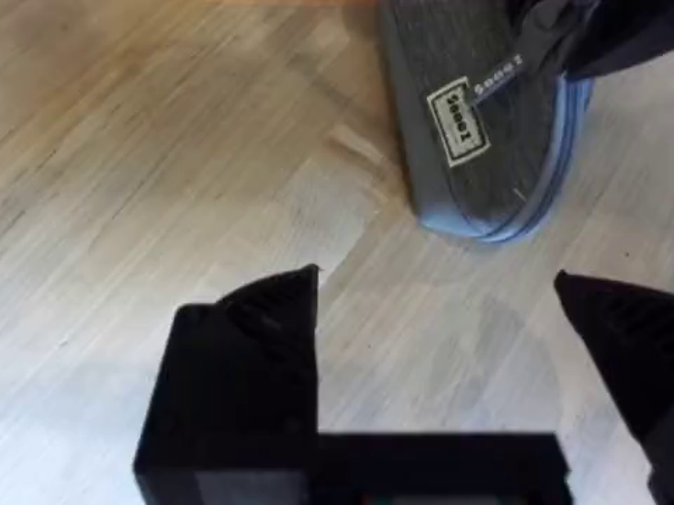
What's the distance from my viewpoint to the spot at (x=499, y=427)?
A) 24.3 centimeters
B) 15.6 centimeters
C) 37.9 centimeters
A)

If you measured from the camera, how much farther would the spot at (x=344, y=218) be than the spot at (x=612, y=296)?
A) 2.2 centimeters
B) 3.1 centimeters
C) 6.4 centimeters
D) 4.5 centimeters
C)

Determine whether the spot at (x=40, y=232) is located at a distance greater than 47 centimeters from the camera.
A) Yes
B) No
B)

